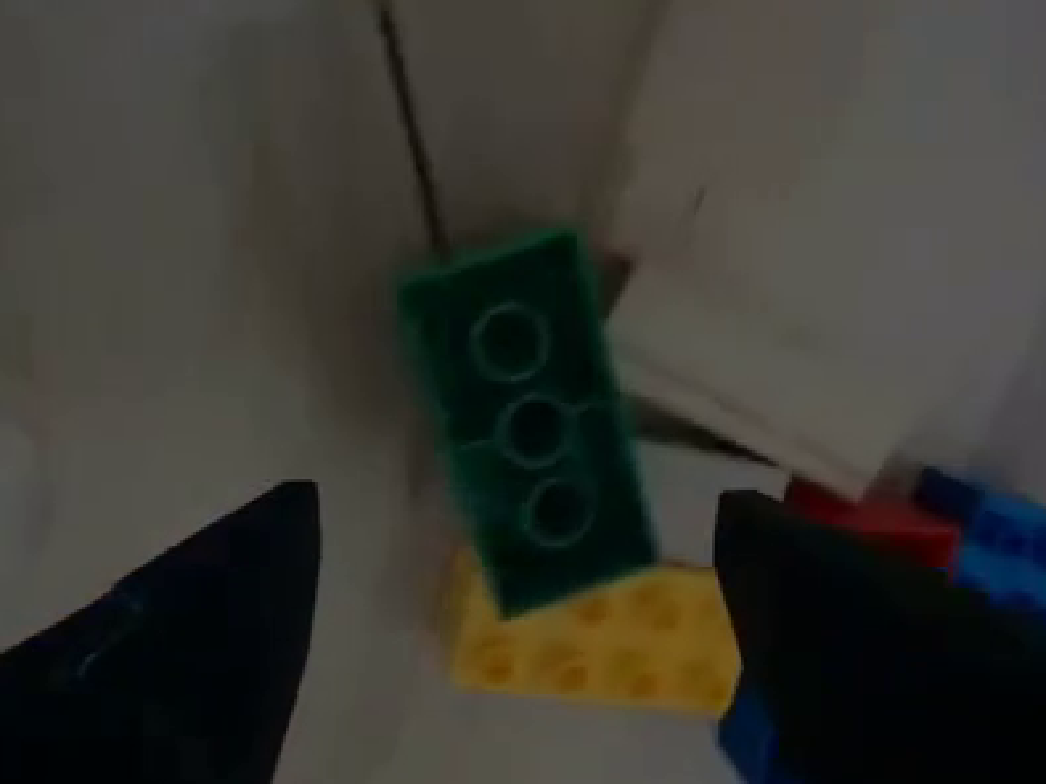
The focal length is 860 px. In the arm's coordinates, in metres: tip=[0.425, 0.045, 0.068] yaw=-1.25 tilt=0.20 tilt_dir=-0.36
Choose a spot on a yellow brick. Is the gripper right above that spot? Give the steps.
Yellow brick: at (613, 639)
Spot straight below the gripper: (481, 433)
Offset right in the image ≈ 0.032 m
Offset up in the image ≈ -0.051 m
Image right, in the arm's axes = (cos(yaw), sin(yaw)) = (cos(-1.25), sin(-1.25)) = (0.315, -0.949)
Image up, in the arm's axes = (-sin(yaw), cos(yaw)) = (0.949, 0.315)
Move = offset right * image right + offset up * image up = 0.032 * (0.315, -0.949) + (-0.051) * (0.949, 0.315) = (-0.038, -0.046) m
Target = tip + move = (0.425, 0.045) + (-0.038, -0.046) = (0.387, -0.001) m
Distance to move = sqrt((-0.038)^2 + (-0.046)^2) = 0.060 m
Lined up (within 0.02 m)? 0.060 >= 0.02, so no
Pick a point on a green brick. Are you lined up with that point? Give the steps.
Green brick: at (525, 419)
Spot straight below the gripper: (481, 433)
Offset right in the image ≈ 0.008 m
Offset up in the image ≈ 0.003 m
Image right, in the arm's axes = (cos(yaw), sin(yaw)) = (cos(-1.25), sin(-1.25)) = (0.315, -0.949)
Image up, in the arm's axes = (-sin(yaw), cos(yaw)) = (0.949, 0.315)
Move = offset right * image right + offset up * image up = 0.008 * (0.315, -0.949) + 0.003 * (0.949, 0.315) = (0.005, -0.007) m
Target = tip + move = (0.425, 0.045) + (0.005, -0.007) = (0.430, 0.038) m
Distance to move = sqrt(0.005^2 + (-0.007)^2) = 0.009 m
Lined up (within 0.02 m)? 0.009 < 0.02, so yes
